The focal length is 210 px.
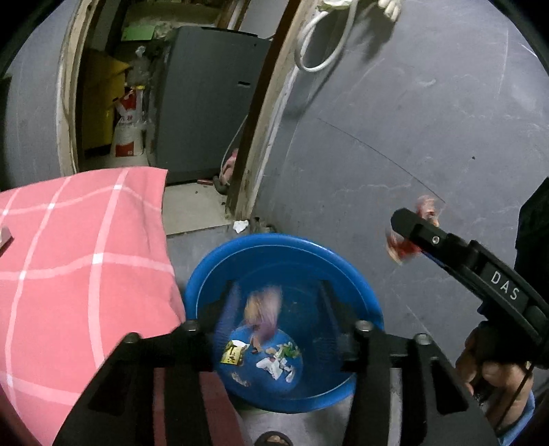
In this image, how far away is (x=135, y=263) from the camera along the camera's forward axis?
0.132 metres

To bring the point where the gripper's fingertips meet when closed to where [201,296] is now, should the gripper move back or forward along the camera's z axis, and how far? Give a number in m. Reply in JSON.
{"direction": "forward", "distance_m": 0.120}

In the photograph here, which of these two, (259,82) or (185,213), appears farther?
(185,213)

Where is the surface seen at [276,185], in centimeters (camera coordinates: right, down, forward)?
(0.3, -20.6, 93.3)

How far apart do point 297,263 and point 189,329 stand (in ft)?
0.994

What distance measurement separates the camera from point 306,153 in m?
0.756

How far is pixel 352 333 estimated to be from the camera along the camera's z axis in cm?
7.3

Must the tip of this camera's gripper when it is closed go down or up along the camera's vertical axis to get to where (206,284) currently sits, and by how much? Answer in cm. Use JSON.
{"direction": "down", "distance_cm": 3.6}

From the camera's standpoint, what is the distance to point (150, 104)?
95.5 cm

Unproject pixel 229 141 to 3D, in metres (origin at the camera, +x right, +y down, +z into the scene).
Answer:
(-0.253, -0.488, 1.058)

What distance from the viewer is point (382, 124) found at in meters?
0.490

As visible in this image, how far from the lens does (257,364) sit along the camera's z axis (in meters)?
0.402

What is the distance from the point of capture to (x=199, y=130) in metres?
0.913

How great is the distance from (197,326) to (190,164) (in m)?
1.108

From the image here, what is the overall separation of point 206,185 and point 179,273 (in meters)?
0.618

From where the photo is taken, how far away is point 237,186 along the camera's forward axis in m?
0.927

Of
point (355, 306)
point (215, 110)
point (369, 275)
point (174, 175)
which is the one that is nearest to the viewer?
point (355, 306)

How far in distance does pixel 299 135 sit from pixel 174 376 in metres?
0.838

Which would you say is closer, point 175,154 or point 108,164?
point 175,154

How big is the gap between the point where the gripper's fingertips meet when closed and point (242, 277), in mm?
240

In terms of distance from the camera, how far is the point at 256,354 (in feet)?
1.382

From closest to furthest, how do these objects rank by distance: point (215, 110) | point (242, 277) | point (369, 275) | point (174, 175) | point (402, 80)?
point (242, 277)
point (402, 80)
point (369, 275)
point (215, 110)
point (174, 175)

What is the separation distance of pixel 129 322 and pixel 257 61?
1159 mm

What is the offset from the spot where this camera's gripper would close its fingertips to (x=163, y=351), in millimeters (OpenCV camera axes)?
(-44, 13, -66)

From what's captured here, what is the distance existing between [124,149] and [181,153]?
623mm

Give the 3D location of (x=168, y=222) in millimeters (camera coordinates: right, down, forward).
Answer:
(-488, -42, 873)

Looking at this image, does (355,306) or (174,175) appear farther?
(174,175)
